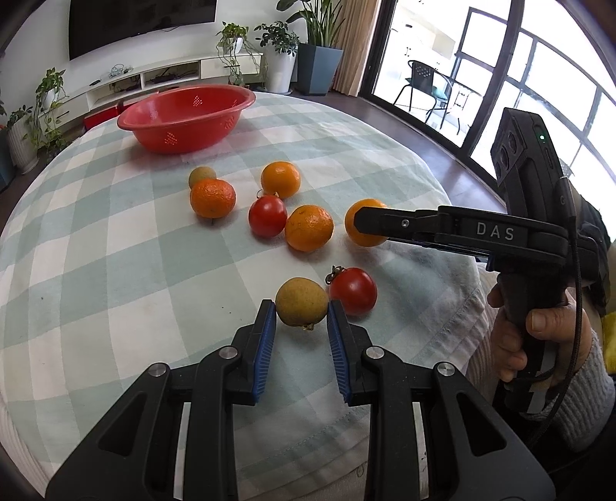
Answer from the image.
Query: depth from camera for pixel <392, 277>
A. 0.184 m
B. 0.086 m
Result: A
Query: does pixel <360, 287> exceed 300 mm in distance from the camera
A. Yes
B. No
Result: B
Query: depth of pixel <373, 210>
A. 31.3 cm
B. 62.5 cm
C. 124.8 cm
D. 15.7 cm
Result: D
